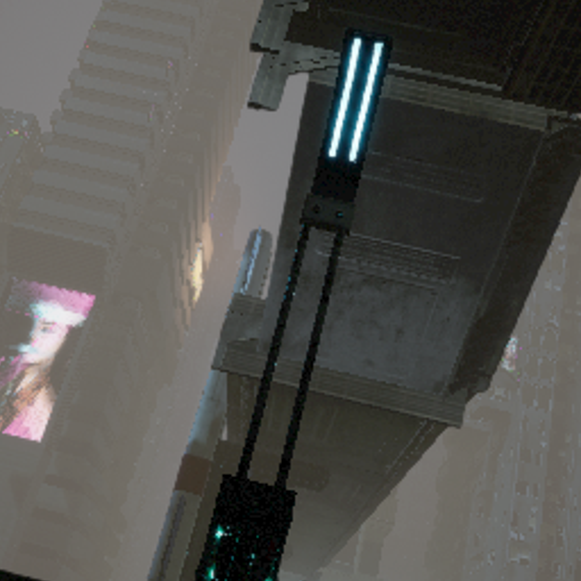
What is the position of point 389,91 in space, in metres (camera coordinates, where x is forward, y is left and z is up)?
(13.36, -1.71, 3.43)

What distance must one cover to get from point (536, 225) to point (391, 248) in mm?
2698

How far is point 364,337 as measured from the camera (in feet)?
51.0

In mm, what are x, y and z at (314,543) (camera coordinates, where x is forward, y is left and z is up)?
(32633, -1096, -11749)

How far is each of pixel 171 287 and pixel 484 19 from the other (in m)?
69.3

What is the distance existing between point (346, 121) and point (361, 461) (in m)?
15.1

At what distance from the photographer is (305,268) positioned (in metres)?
15.0

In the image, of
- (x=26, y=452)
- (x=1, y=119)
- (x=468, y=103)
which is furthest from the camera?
(x=1, y=119)

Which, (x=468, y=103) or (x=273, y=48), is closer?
(x=273, y=48)

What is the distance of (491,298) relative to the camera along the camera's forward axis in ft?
47.8

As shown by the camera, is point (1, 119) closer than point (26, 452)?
No

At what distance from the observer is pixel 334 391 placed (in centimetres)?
1581

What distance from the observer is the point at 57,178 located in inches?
2683

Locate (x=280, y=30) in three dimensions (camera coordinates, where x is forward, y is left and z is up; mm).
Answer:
(11983, 187, 4029)

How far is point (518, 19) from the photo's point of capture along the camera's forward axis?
1094 cm

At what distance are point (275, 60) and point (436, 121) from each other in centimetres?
303

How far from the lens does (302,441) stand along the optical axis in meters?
20.2

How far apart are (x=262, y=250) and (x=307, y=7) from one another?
12260 millimetres

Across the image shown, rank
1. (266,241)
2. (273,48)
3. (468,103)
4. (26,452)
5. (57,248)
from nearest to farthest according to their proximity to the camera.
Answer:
1. (273,48)
2. (468,103)
3. (266,241)
4. (26,452)
5. (57,248)

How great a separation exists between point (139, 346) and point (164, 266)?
842 cm

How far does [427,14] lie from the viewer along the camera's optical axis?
448 inches

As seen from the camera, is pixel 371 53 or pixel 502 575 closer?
pixel 371 53

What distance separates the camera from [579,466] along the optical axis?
213ft
